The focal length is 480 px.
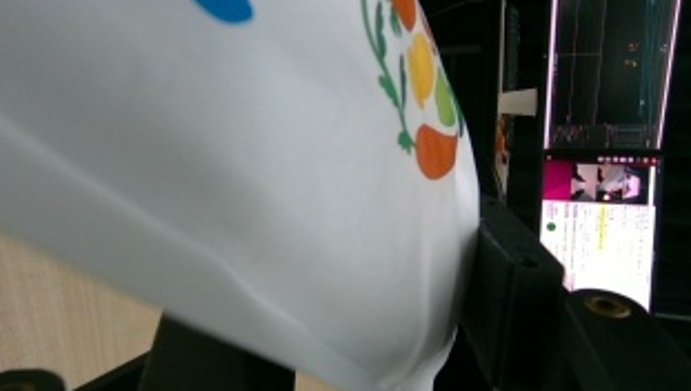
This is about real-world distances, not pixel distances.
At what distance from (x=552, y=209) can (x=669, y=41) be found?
79.3 centimetres

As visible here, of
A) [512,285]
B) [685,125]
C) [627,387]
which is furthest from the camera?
[685,125]

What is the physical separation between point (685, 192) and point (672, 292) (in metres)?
0.427

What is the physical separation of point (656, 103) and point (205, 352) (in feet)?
7.544

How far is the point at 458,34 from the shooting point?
1.652 metres

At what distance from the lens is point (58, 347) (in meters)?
0.194

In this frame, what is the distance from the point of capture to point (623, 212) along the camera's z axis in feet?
6.730

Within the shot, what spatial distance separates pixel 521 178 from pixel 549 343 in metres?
2.158

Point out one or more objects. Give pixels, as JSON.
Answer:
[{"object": "pouch", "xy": [198, 154]}]

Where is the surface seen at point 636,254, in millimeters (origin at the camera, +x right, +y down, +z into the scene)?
(1238, 251, 2072)

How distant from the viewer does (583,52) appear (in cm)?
202.2

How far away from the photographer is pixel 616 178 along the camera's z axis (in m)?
2.040

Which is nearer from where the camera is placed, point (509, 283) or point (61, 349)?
point (509, 283)

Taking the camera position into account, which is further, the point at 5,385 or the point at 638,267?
the point at 638,267

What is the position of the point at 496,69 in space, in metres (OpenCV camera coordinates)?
(0.408, -0.339, 1.314)

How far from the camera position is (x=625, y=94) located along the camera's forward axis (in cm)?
197.9

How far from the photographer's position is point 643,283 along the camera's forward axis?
2.080 m

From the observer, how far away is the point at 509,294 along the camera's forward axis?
0.255 ft
